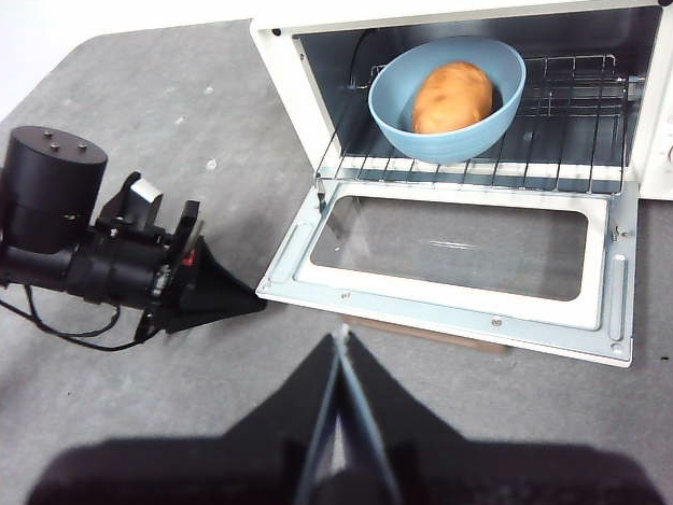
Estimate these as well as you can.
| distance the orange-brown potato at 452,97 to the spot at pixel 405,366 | 215 mm. |
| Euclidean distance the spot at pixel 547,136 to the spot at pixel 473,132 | 112 mm. |
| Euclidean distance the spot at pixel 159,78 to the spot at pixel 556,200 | 657 mm. |
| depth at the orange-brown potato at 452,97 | 364 mm. |
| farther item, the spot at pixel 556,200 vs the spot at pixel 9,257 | The spot at pixel 556,200. |
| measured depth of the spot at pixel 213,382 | 436 mm. |
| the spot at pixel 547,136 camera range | 422 mm. |
